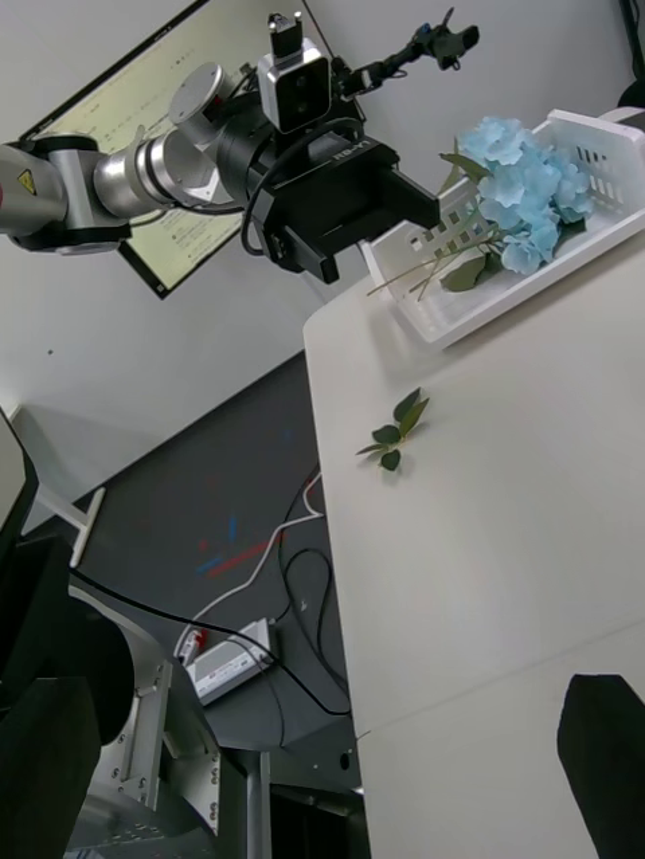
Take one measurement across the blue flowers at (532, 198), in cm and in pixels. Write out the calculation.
Actual size: about 20.5 cm
Opposite edges: (489, 118), (558, 245)
Size in the image = sqrt((558 - 489)^2 + (245 - 118)^2) = 145 px
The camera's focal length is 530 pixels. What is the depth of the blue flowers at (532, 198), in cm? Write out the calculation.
Distance from the camera = focal length * actual size / size in the image = 530 * 20.5 / 145 = 74.9 cm
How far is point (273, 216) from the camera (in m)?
0.38
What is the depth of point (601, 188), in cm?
75.6
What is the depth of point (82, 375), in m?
2.86
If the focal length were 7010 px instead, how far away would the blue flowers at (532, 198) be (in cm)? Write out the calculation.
Distance from the camera = focal length * actual size / size in the image = 7010 * 20.5 / 145 = 991.1 cm
